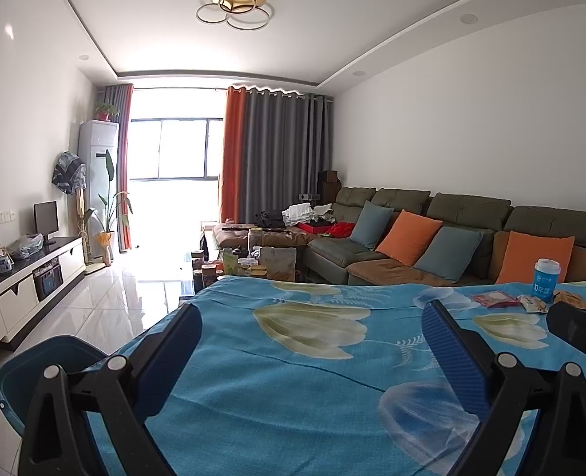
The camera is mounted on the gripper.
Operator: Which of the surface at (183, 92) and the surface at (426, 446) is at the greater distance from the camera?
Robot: surface at (183, 92)
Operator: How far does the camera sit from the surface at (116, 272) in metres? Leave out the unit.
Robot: 2.51
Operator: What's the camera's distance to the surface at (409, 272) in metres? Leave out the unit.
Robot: 1.62
